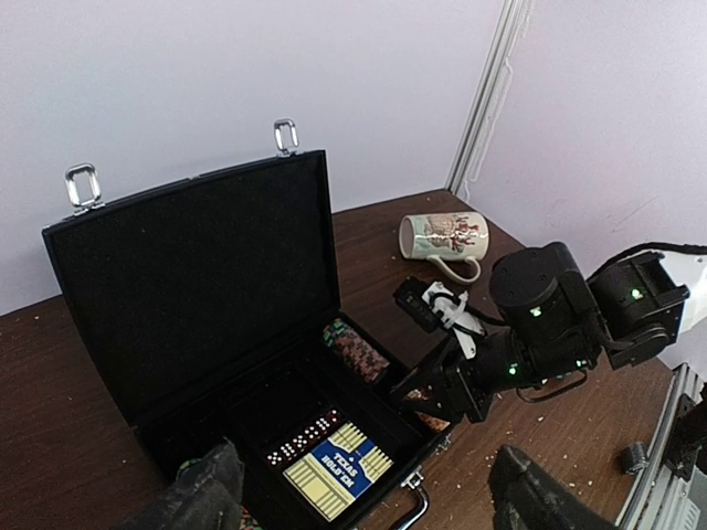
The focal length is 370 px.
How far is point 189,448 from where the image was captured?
1.029 feet

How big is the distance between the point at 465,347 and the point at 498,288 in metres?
0.08

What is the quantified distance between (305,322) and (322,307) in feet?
0.12

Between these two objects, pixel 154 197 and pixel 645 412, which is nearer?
pixel 154 197

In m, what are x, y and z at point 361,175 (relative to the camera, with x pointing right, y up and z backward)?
(-0.002, 0.203, -0.726)

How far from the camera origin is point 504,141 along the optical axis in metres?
0.81

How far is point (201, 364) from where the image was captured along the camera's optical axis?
1.181ft

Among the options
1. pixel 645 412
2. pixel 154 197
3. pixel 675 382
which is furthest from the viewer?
pixel 675 382

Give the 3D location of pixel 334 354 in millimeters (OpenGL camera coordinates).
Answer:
(-34, -94, -438)

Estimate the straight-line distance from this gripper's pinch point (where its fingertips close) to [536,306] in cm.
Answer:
19.1

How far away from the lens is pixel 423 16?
0.56 meters

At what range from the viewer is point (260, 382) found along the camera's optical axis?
1.286ft

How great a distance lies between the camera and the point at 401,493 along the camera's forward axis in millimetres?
342

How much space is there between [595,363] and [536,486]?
0.26 metres

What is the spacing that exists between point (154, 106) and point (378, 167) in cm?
46.2

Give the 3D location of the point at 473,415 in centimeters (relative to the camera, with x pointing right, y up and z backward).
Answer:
(10.1, -12.7, -31.2)

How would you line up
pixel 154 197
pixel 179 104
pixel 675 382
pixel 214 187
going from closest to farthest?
pixel 154 197
pixel 214 187
pixel 179 104
pixel 675 382

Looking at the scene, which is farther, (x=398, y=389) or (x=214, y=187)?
(x=398, y=389)

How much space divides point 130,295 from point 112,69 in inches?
11.11

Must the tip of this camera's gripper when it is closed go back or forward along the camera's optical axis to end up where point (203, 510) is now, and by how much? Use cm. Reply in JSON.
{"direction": "back", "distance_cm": 2.5}

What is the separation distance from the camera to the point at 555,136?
0.71m

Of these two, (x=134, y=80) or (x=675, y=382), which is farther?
(x=675, y=382)

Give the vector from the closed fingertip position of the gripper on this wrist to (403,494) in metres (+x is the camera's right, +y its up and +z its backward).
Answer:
(0.042, -0.174, -0.249)

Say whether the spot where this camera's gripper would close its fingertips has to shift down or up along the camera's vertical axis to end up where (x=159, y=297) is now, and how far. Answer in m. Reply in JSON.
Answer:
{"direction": "up", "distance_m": 0.033}

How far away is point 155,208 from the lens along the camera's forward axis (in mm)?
284

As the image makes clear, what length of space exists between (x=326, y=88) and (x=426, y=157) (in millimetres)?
349

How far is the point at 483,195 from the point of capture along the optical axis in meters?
0.92
